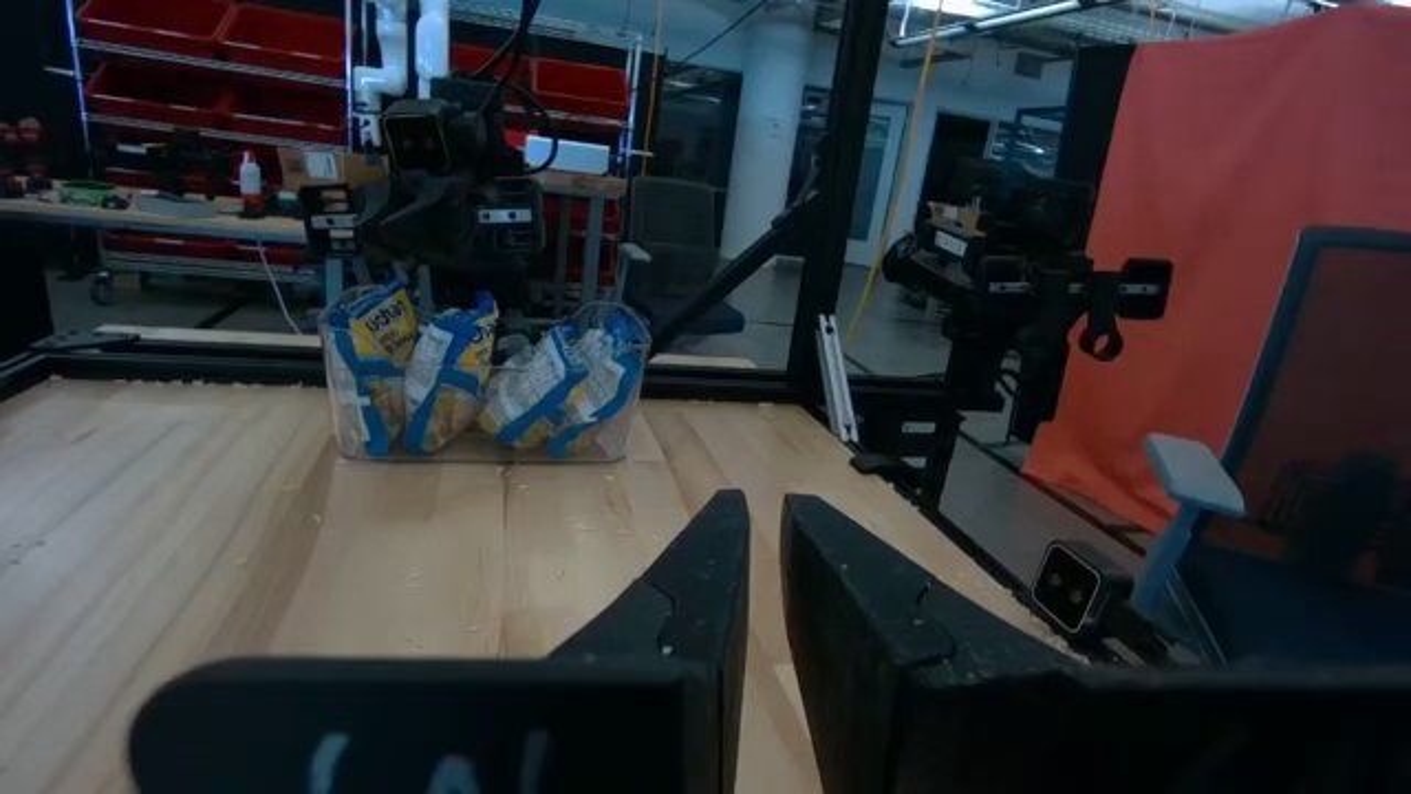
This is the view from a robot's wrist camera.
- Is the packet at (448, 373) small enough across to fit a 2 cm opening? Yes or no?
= No
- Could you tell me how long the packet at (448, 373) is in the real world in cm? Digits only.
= 11.9
